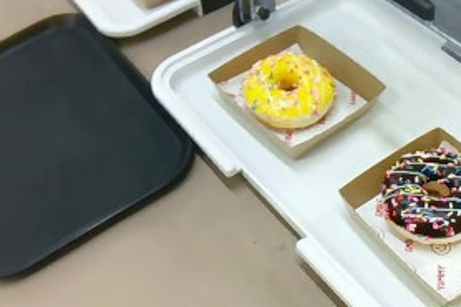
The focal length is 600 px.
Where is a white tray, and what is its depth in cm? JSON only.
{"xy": [433, 92], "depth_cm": 64.3}
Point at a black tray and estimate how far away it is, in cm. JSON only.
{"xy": [47, 136], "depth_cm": 62.0}
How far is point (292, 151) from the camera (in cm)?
57.4
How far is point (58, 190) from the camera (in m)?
0.57
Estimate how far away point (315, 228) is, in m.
0.52
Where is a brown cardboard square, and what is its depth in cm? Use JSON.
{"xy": [334, 58], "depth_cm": 65.3}
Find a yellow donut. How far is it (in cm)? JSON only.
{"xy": [289, 90], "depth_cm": 62.3}
